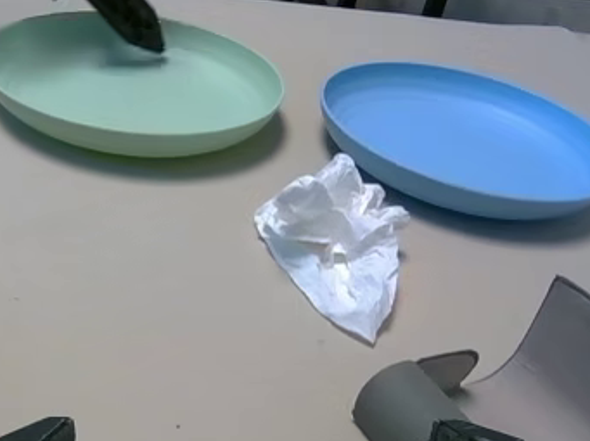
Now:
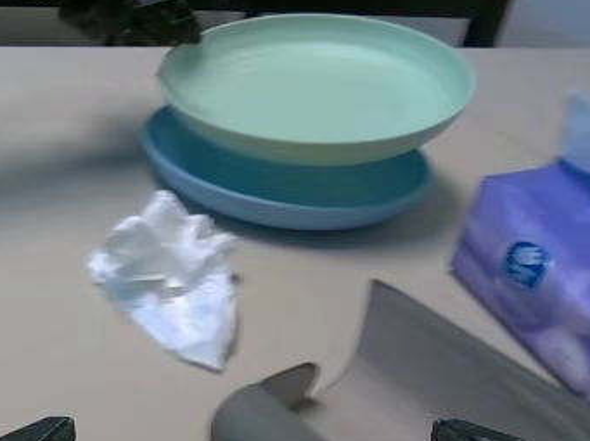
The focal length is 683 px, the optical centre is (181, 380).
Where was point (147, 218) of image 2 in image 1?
[324, 180]
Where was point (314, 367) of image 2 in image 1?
[476, 356]
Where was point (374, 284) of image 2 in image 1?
[556, 281]
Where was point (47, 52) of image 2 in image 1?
[234, 2]
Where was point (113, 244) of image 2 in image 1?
[286, 200]
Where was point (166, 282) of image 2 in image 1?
[331, 247]
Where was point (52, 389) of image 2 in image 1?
[206, 333]
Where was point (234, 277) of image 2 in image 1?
[400, 252]
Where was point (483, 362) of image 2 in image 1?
out of view
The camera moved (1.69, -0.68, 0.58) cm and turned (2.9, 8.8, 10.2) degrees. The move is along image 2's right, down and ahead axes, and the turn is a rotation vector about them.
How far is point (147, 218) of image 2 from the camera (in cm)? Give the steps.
Same point in image 1: (324, 180)
Lens distortion: small
Without the rotation = (324, 180) rotated by (-2.9, -8.8, -10.2) degrees = (183, 208)
Disparity in x = 183 - 147 = 36 px
Pixels from centre = 183 - 181 = 2 px
Depth = (focal length * move right - pixels from centre * move ahead) / disparity = (683 * 1.69 - 2 * 0.58) / 36 = (1154.27 - 1.16) / 36 = 1153.11 / 36 = 32.0 cm
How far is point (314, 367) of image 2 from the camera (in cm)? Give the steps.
Same point in image 1: (476, 356)
Lens distortion: small
Without the rotation = (476, 356) rotated by (-2.9, -8.8, -10.2) degrees = (353, 351)
Disparity in x = 353 - 314 = 39 px
Pixels from centre = 353 - 181 = 172 px
Depth = (focal length * move right - pixels from centre * move ahead) / disparity = (683 * 1.69 - 172 * 0.58) / 39 = (1154.27 - 99.76) / 39 = 1054.51 / 39 = 27.0 cm
